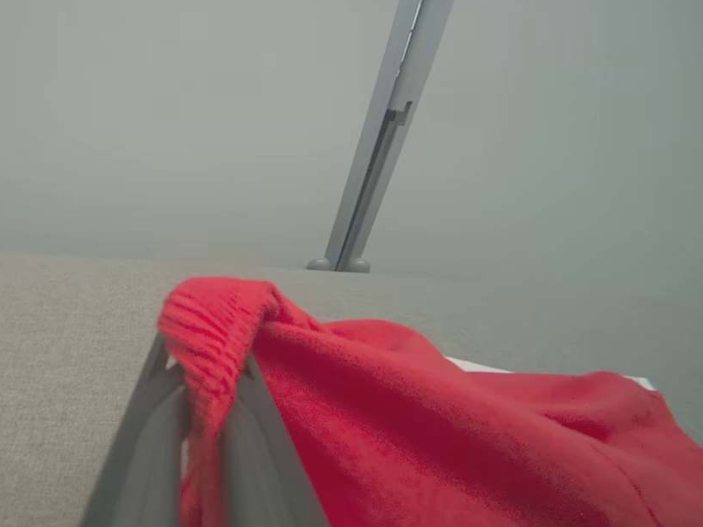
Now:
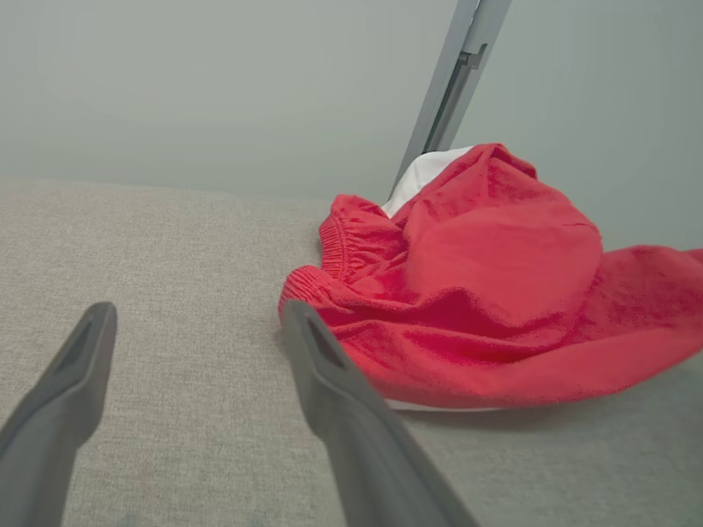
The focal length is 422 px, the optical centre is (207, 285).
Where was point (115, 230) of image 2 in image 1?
[9, 325]
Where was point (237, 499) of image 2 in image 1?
out of view
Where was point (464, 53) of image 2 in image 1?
[390, 110]
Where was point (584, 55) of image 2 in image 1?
[504, 111]
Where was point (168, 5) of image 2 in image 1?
[91, 61]
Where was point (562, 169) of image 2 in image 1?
[490, 217]
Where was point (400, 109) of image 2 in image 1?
[332, 164]
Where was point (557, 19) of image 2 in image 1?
[477, 77]
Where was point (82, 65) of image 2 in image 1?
[1, 120]
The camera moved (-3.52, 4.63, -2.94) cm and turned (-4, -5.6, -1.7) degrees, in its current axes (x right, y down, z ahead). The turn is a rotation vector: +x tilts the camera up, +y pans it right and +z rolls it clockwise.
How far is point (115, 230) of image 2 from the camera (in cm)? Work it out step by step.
Same point in image 1: (9, 325)
Lens distortion: small
Corrected for the turn = (9, 325) rotated by (4, 5.6, 1.7) degrees = (57, 289)
Parallax in y = 289 - 230 = 59 px
Pixels from centre = 289 - 285 = 4 px
Depth = (focal length * move down - pixels from centre * move ahead) / parallax = (422 * 4.63 - 4 * (-2.94)) / 59 = (1953.86 - (-11.76)) / 59 = 1965.62 / 59 = 33.3 cm
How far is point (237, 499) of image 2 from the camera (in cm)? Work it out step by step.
Same point in image 1: out of view, so can't triangulate
Depth by eye ~ 16.7 cm
